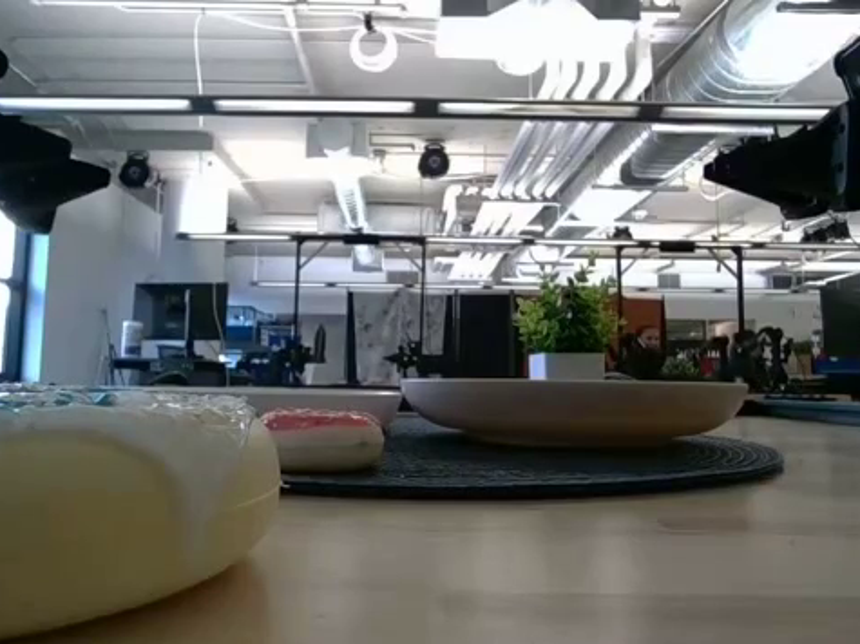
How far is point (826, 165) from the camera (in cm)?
38.1
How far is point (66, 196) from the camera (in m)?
0.386
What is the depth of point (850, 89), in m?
0.415
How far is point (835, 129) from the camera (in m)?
0.371
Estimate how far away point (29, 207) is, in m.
0.390
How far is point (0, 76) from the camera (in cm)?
40.7
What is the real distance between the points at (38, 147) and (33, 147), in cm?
0.3
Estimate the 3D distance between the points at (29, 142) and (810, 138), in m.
0.472
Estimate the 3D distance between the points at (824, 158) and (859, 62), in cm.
7.6
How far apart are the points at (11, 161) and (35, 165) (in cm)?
6.1
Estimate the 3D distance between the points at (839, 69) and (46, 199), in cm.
55.0
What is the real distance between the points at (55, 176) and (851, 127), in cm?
49.8
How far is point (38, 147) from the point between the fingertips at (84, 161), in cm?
2.9
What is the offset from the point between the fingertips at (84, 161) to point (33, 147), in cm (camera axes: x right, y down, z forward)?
-1.4, 0.0, -2.8
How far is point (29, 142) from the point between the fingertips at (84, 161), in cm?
3.2
